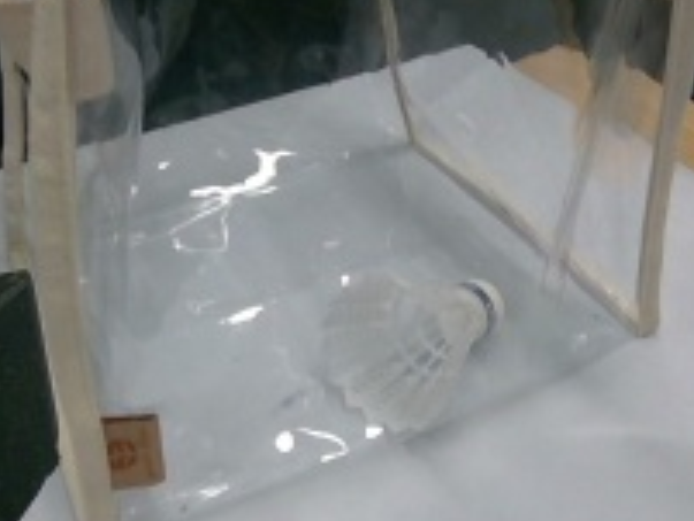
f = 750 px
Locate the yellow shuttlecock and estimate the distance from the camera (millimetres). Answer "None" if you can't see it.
None

the small brown tag or the spot at pixel (160, 295) nearer to camera
Answer "None" if you can't see it.
Depth-wise, of the small brown tag and the spot at pixel (160, 295), the nearer is the small brown tag.

What's the depth to the white shuttlecock? No need to be exact. Answer "None" if you can't see it.
The picture puts the white shuttlecock at a depth of 331 millimeters.

What's the camera's distance to the bag located at (329, 156)? No need to be exact. Answer "None" if you can't see it.
Looking through the camera, the bag located at (329, 156) is about 465 millimeters away.

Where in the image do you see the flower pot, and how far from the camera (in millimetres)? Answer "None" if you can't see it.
None

